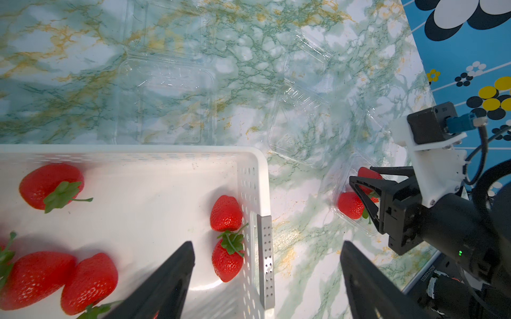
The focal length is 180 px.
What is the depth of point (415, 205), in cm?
19.0
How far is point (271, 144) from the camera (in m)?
0.278
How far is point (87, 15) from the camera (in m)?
0.210
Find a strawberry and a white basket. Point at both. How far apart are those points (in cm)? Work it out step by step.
Strawberry: at (91, 282), depth ≈ 17.0 cm
White basket: at (155, 187), depth ≈ 21.7 cm
Offset across the image ≈ 8.2 cm
Depth offset = 21.7 - 17.0 = 4.7 cm
Total distance = √(offset across the image² + depth offset²) = √(8.2² + 4.7²) = 9.5 cm
